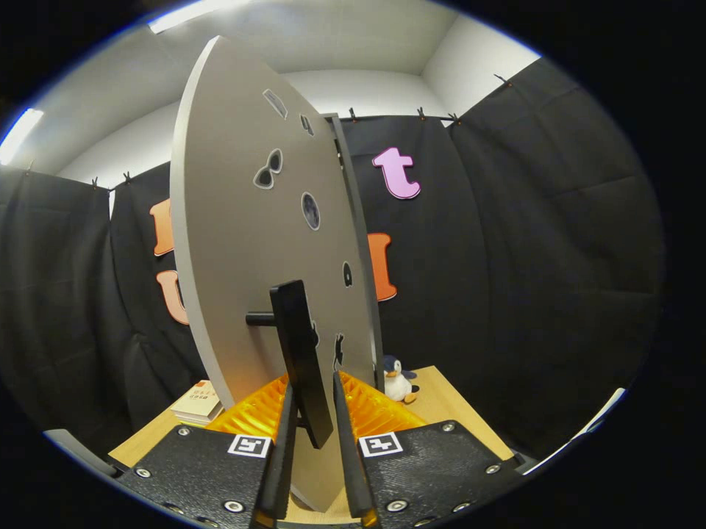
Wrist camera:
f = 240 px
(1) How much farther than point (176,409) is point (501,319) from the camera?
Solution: 0.571 meters
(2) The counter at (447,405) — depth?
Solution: 0.564 meters
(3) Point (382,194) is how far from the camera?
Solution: 1.099 meters
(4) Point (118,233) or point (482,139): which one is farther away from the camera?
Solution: point (482,139)
